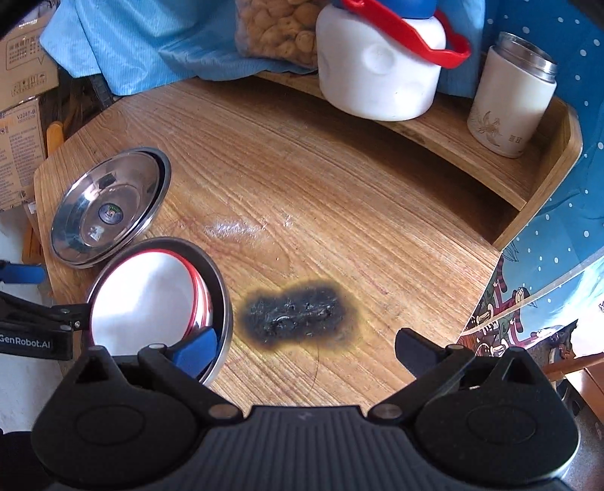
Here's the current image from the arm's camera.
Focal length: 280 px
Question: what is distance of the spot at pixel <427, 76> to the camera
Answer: 16.6 cm.

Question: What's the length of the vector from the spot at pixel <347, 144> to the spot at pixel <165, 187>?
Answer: 20.0 cm.

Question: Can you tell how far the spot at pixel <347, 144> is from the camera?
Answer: 29.3 cm.

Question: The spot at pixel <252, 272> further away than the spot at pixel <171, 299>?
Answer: Yes.

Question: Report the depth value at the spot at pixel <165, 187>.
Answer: 23.6 cm.

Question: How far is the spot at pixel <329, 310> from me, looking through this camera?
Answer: 20.5 cm.

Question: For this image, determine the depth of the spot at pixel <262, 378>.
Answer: 18.3 cm.

